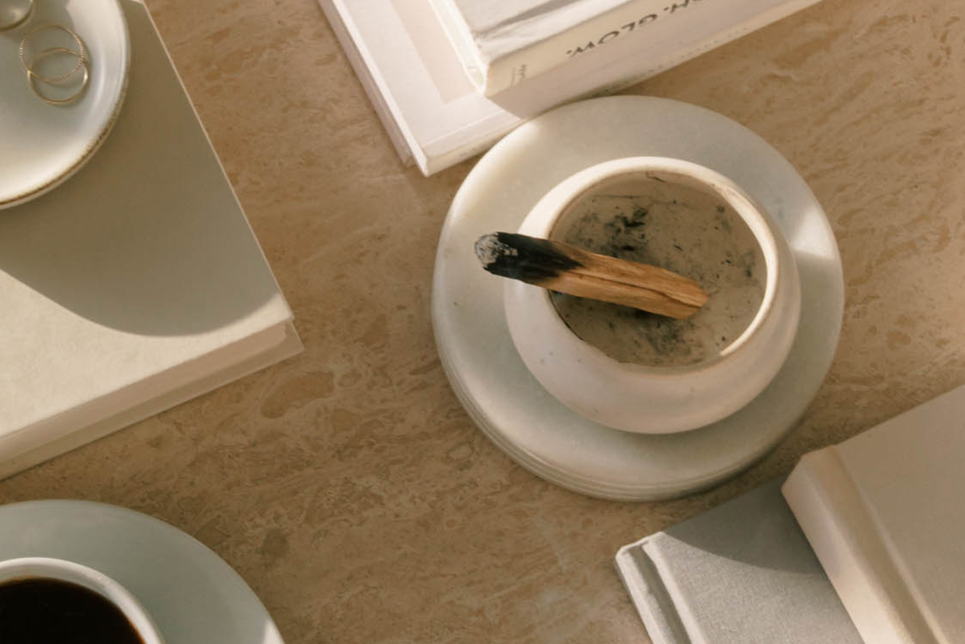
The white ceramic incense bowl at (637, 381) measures 3.4 inches across.
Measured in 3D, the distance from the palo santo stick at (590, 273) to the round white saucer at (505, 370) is 3.1 inches.
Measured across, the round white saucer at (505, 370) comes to 5.2 inches.
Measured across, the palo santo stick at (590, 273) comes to 0.5 inches.
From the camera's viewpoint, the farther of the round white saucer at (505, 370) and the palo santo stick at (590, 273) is the round white saucer.
